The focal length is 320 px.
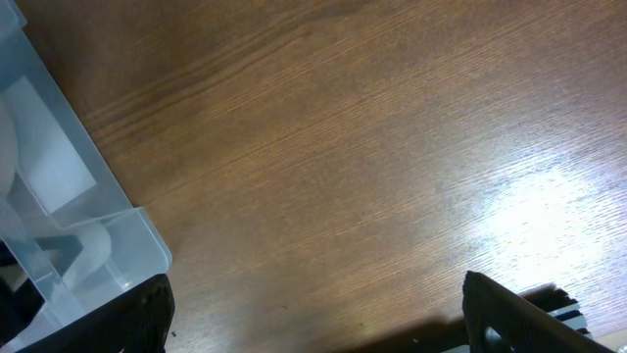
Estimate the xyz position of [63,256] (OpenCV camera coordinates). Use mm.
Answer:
(-202, 66, 257)

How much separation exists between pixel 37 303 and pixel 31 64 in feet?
0.762

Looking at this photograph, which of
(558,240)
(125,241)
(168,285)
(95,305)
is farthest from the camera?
(95,305)

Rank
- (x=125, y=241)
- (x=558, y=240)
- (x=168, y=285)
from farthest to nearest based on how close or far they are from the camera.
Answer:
(x=125, y=241), (x=558, y=240), (x=168, y=285)

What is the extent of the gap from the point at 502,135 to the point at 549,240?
0.112 meters

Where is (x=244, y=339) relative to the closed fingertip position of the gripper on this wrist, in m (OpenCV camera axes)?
(-0.073, 0.146, 0.253)

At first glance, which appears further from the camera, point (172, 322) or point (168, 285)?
point (172, 322)

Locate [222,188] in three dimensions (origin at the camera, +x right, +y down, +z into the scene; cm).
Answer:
(-8.8, 1.3, 31.8)

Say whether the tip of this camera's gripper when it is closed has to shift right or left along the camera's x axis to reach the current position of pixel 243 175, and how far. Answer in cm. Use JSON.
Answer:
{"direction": "left", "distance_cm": 6.6}

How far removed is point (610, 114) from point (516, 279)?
0.554ft

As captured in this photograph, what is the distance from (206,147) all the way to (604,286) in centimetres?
40.6

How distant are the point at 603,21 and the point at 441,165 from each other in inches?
6.73

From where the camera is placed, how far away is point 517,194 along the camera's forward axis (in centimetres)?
29.2

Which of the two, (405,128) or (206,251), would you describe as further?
(206,251)

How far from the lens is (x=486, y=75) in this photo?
0.276m

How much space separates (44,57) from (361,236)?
0.359m

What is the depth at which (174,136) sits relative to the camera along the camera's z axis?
31.2 cm

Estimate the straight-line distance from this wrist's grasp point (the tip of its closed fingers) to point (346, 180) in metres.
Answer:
0.215

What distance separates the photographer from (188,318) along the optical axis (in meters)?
0.350

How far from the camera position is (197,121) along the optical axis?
307 millimetres

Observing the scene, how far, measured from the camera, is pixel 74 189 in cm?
32.9

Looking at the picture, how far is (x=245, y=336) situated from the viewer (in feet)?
1.140

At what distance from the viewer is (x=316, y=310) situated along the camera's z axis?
1.094 feet

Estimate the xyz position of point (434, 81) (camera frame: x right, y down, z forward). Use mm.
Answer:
(110, -83, 281)

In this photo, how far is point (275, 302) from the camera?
0.336 metres

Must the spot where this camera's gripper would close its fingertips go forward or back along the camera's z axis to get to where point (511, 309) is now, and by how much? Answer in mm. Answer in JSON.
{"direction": "back", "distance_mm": 23}
